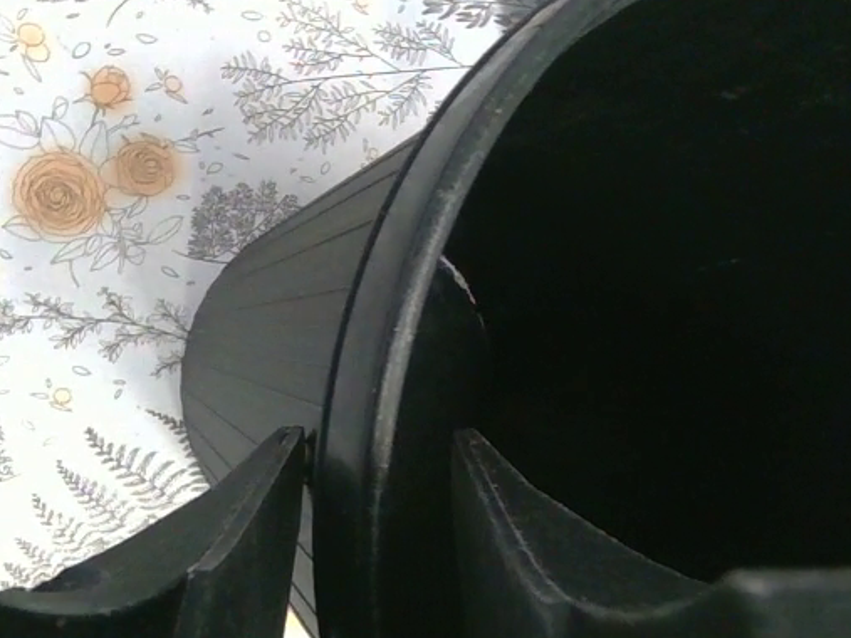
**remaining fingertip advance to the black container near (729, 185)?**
The forward distance from the fingertips along the approach axis to the black container is 12.3 centimeters.

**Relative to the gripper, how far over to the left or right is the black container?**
The side-to-side move that centers the gripper on the black container is 12.1 centimeters right.

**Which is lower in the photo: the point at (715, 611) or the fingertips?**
In the photo, the point at (715, 611) appears lower than the fingertips.

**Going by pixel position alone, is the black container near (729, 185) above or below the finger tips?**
The black container near (729, 185) appears above the finger tips in the photo.

